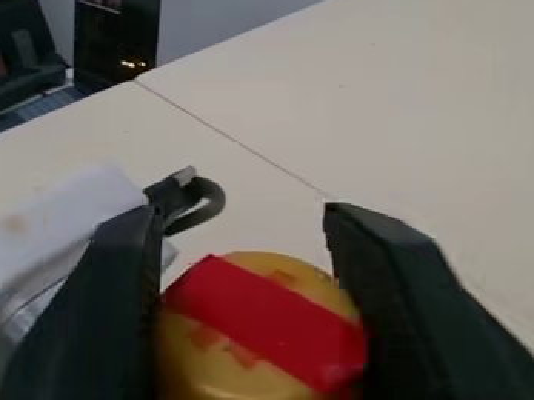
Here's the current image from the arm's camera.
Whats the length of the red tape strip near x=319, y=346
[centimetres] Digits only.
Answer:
2.7
